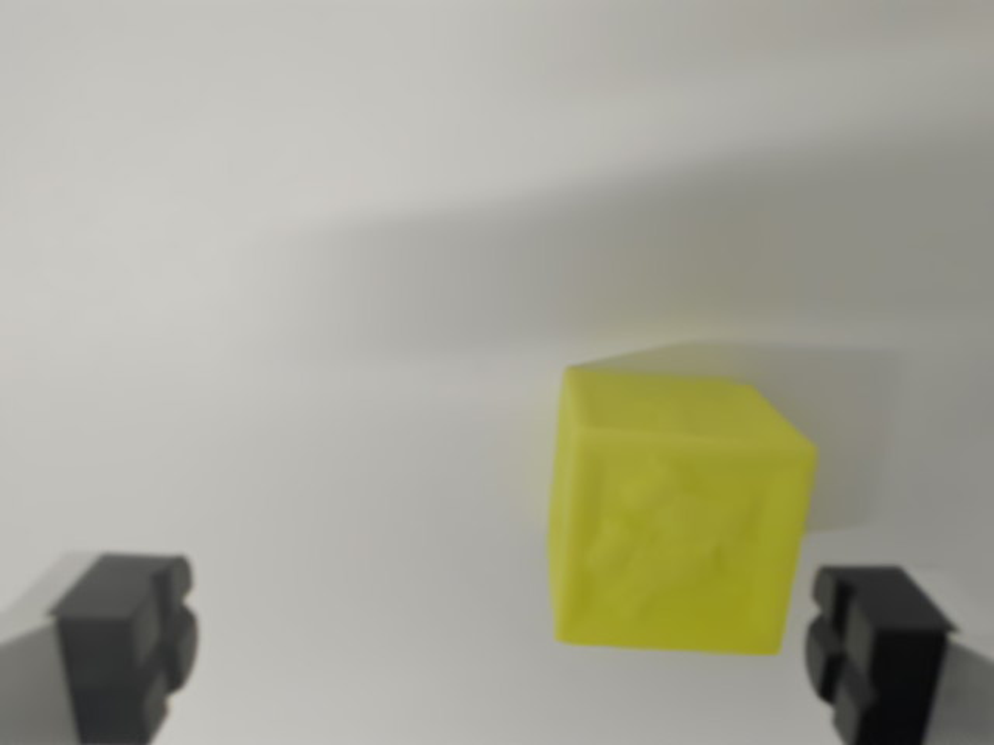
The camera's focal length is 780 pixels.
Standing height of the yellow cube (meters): 0.053
